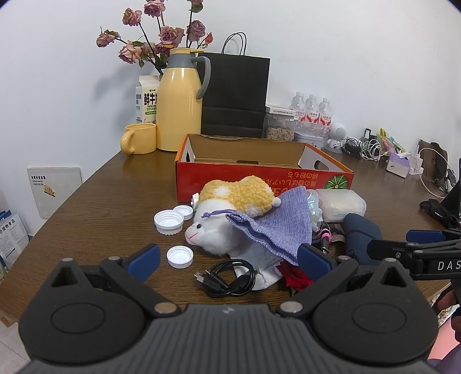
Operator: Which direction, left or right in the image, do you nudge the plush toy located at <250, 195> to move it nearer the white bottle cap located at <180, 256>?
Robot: left
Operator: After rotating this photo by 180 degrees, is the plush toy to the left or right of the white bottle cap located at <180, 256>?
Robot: left
